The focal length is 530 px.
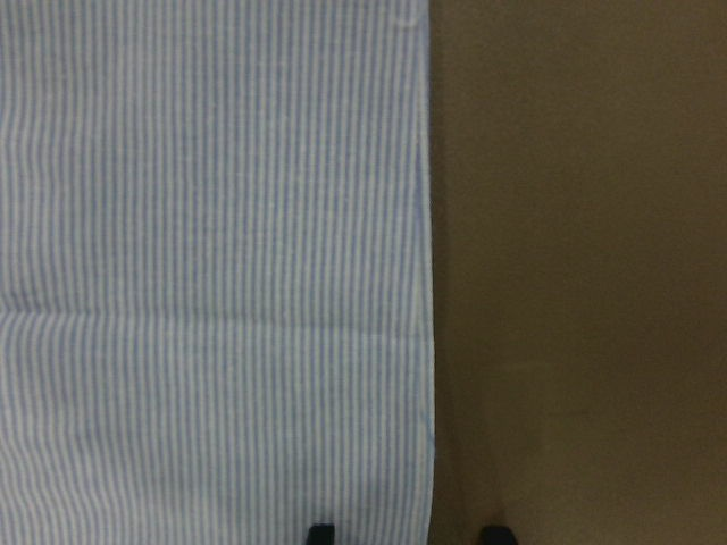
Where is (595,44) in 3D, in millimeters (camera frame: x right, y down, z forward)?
(59, -57, 133)

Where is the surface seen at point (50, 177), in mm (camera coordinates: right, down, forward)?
(-80, -24, 133)

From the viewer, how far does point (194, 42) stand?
13.0 centimetres

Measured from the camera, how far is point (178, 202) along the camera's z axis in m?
0.135

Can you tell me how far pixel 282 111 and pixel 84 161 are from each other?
52 millimetres

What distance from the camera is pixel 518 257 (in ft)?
0.458

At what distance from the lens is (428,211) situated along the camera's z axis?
0.446 ft

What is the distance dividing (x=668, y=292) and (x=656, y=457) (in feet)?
0.154

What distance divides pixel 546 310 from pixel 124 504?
12.8 centimetres

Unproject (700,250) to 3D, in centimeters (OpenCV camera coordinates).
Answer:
(9.0, -0.5, 14.0)

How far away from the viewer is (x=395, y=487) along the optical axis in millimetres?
146

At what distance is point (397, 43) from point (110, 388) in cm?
11.6

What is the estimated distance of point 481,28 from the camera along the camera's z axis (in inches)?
5.21

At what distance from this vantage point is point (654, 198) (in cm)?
13.8

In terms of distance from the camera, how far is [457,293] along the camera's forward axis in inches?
5.54

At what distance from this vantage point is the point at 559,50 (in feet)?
0.437

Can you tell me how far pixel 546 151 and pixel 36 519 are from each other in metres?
0.171
